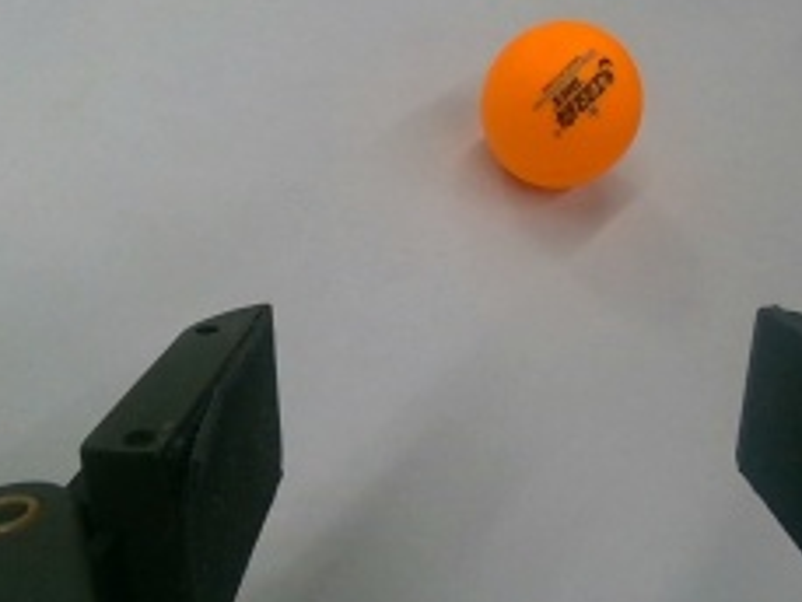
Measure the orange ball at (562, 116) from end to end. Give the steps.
Physical span ≈ 3.8 cm
Opposite edges: (562, 22), (562, 187)
Span in the image = 187 - 22 = 165 px
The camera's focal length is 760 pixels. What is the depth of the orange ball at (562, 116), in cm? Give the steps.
Depth = focal length × physical span / span in the image = 760 × 3.8 / 165 = 17.5 cm
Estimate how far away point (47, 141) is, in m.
0.179
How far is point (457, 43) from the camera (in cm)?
23.2
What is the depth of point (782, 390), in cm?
9.5
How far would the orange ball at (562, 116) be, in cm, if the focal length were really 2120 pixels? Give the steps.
Depth = focal length × physical span / span in the image = 2120 × 3.8 / 165 = 48.8 cm
